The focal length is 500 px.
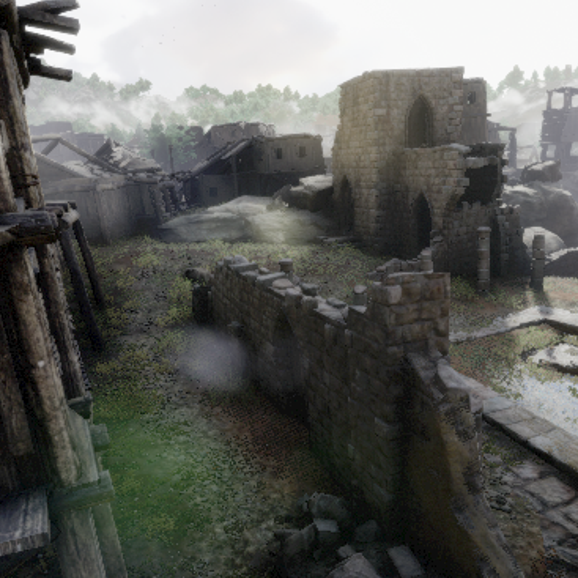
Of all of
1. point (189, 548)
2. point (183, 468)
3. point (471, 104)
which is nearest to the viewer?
point (189, 548)

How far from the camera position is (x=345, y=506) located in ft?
35.0

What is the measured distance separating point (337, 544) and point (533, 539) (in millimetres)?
4209

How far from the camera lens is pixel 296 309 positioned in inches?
500

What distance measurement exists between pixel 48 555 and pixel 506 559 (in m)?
8.10

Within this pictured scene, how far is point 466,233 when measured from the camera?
27.8m

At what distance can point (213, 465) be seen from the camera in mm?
12777

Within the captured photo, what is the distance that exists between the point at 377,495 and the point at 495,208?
22152 millimetres

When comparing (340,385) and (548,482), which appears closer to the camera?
(340,385)

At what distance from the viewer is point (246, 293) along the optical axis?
16.3 metres

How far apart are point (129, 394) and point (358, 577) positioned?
909 centimetres

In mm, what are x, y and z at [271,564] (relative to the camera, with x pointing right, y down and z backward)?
(-370, 5308, -9784)

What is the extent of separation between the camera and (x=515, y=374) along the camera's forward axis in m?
18.7

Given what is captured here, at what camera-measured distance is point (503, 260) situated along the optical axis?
28.2 meters

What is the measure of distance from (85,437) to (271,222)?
29605 mm

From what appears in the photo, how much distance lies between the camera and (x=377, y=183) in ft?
100

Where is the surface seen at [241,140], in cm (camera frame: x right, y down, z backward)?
(-460, -1397, -4709)

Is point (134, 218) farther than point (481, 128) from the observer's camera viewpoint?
No

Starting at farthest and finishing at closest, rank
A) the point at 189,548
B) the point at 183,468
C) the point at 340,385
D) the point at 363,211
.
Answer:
the point at 363,211 → the point at 183,468 → the point at 340,385 → the point at 189,548

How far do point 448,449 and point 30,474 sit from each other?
241 inches

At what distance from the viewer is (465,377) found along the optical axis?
1750 cm

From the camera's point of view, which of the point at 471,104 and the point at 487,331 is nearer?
the point at 487,331

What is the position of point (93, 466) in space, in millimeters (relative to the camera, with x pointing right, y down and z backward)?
(-2181, 1973, -5455)
